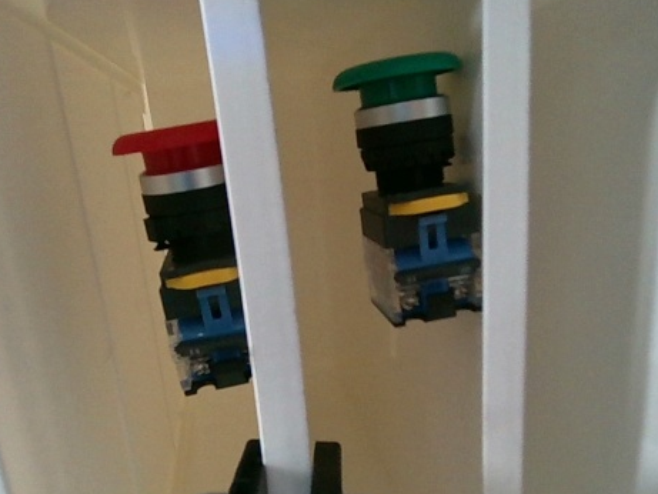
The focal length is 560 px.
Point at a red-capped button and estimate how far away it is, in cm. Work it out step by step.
Location: (177, 149)
Opposite edges: (163, 128), (170, 172)
Apparent size = sqrt((170 - 163)**2 + (172 - 128)**2) = 45 px
Real size ~ 1.2 cm
Depth = focal length * real size / apparent size = 560 * 1.2 / 45 = 14.9 cm
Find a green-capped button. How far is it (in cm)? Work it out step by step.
Location: (397, 79)
Opposite edges: (336, 90), (457, 69)
Apparent size = sqrt((457 - 336)**2 + (90 - 69)**2) = 123 px
Real size ~ 3.5 cm
Depth = focal length * real size / apparent size = 560 * 3.5 / 123 = 15.9 cm
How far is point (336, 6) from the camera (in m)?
0.182
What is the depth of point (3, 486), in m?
0.121
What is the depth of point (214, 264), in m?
0.156
